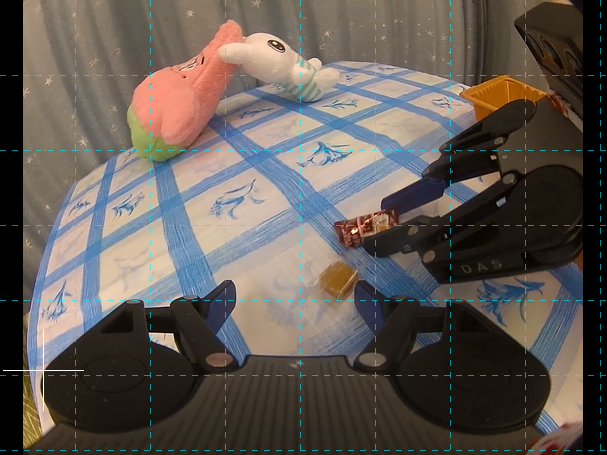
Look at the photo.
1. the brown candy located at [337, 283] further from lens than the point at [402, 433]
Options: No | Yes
Yes
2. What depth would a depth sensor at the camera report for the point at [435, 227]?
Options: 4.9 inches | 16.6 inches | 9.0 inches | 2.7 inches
4.9 inches
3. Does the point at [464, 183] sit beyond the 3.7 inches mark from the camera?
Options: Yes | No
Yes
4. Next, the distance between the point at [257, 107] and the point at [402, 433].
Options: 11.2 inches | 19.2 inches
19.2 inches
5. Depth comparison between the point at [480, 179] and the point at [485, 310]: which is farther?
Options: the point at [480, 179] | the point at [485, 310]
the point at [480, 179]
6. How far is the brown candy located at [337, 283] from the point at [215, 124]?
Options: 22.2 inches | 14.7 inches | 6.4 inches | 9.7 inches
14.7 inches
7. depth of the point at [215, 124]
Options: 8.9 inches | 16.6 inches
16.6 inches
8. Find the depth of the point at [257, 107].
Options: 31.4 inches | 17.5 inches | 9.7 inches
17.5 inches
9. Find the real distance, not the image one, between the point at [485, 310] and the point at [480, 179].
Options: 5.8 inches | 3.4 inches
5.8 inches
